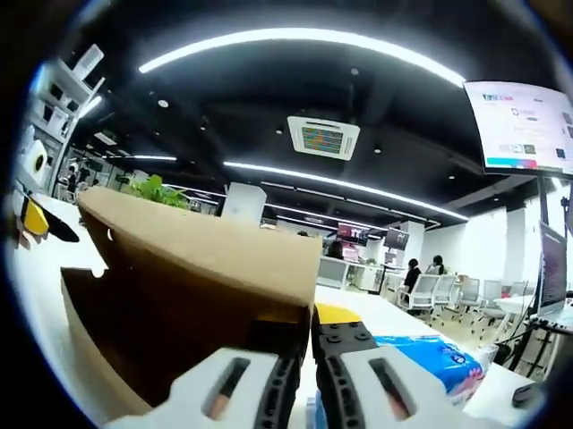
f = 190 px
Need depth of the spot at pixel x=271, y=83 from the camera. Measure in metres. about 1.897 m
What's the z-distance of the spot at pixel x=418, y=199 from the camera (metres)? about 4.152 m
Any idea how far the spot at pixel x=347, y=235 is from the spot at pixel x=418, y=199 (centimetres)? about 228.5 cm
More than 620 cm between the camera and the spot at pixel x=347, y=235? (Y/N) N
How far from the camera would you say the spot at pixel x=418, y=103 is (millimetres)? about 1634 mm
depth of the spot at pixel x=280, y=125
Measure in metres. about 2.725 m
